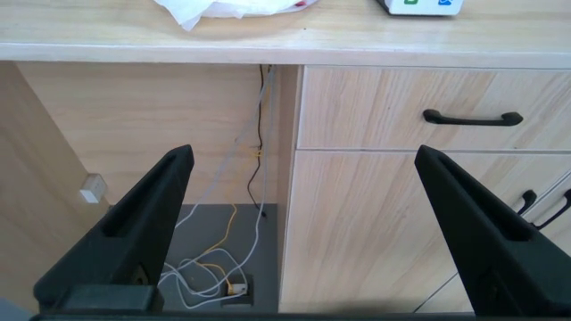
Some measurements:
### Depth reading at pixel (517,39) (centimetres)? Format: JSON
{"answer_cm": 34.1}

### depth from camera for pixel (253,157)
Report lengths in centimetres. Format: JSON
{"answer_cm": 110.0}

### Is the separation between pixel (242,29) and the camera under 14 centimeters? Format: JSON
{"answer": false}

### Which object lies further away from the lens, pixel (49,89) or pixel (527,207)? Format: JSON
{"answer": "pixel (49,89)"}

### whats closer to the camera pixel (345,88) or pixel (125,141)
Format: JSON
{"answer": "pixel (345,88)"}

